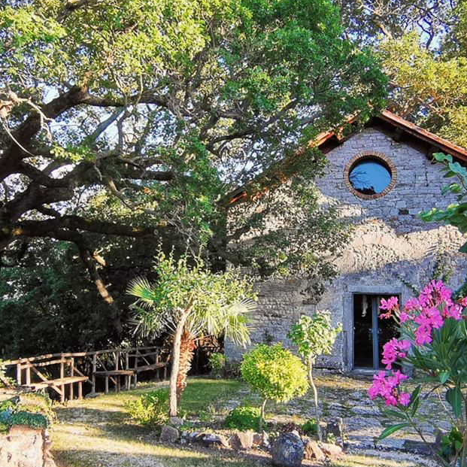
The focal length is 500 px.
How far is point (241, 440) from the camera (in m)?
7.30
